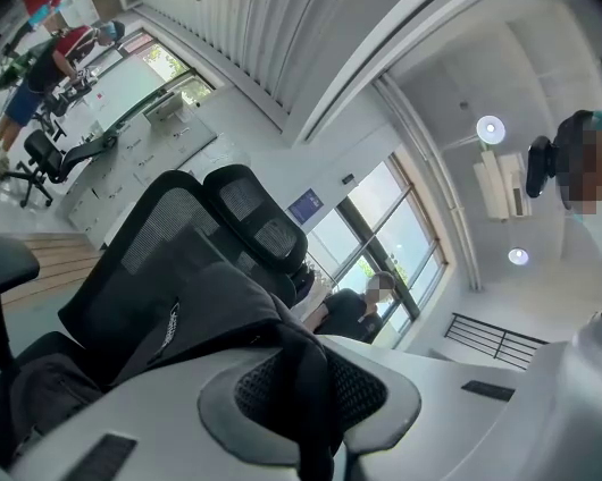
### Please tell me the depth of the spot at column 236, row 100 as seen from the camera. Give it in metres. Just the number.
2.013

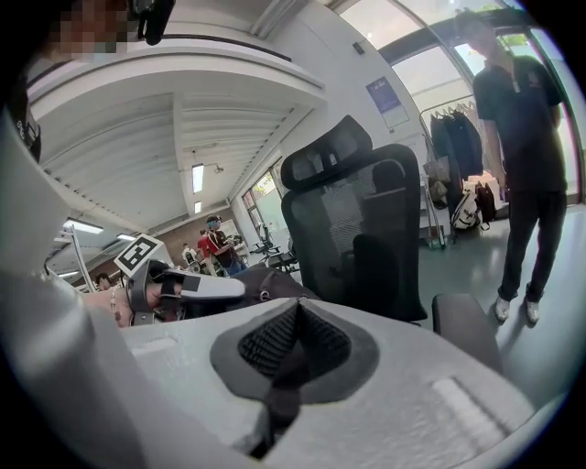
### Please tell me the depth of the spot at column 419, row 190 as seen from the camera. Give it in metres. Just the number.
0.274

